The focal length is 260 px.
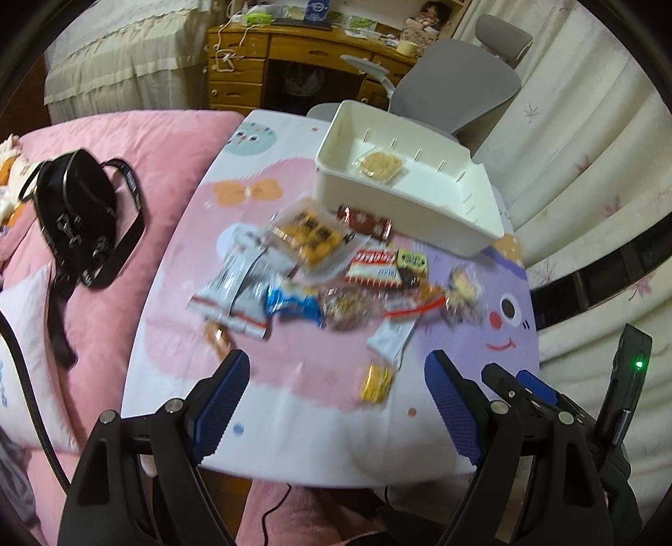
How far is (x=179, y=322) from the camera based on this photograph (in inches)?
10.62

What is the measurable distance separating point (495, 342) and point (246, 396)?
38.3 centimetres

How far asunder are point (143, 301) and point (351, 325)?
403 millimetres

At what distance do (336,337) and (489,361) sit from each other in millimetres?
254

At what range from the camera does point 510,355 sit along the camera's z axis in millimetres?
358

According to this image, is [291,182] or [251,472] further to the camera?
[291,182]

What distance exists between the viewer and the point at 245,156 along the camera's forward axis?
41.4 centimetres

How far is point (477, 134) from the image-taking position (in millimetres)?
677

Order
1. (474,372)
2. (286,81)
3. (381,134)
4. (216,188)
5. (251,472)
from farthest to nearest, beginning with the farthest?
1. (286,81)
2. (381,134)
3. (216,188)
4. (474,372)
5. (251,472)

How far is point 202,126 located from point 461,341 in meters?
0.823

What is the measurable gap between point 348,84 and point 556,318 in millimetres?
1615

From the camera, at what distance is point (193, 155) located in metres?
0.548

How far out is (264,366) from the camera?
10.79 inches

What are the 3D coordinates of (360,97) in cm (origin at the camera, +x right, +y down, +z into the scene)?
(12.3, -89.2, 109.6)

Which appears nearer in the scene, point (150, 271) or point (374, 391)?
point (374, 391)

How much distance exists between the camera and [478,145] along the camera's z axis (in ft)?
2.199

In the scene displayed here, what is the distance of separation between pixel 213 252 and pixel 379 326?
24.1cm

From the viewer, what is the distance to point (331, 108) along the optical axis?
2.991ft

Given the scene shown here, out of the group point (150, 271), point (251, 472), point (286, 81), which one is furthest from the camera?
point (286, 81)

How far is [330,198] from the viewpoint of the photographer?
363mm

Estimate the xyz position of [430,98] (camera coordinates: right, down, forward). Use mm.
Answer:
(350, -653, 760)

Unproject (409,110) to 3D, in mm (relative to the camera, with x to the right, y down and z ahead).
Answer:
(294, -657, 866)

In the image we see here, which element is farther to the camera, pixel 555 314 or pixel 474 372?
pixel 555 314
